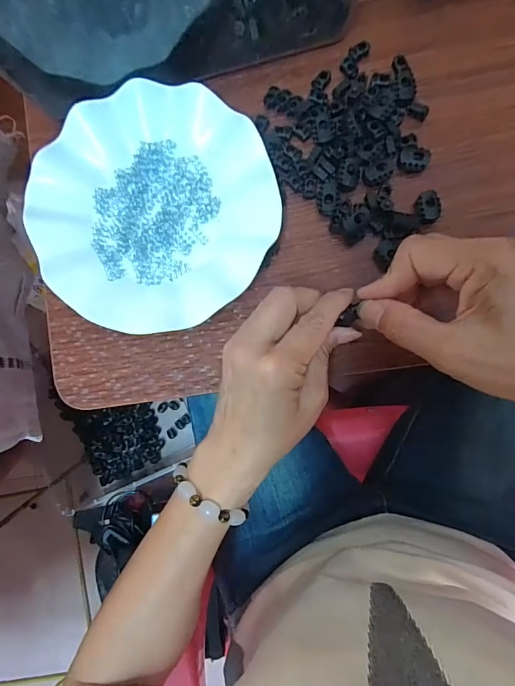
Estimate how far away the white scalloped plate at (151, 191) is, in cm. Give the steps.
Edge pixels: (24, 206), (282, 206)
Physical size ≈ 19.9 cm
Size in pixels = 282 − 24 = 258 px
Focal length ≈ 400 px
Depth = focal length × physical size / size in pixels = 400 × 19.9 / 258 = 30.9 cm
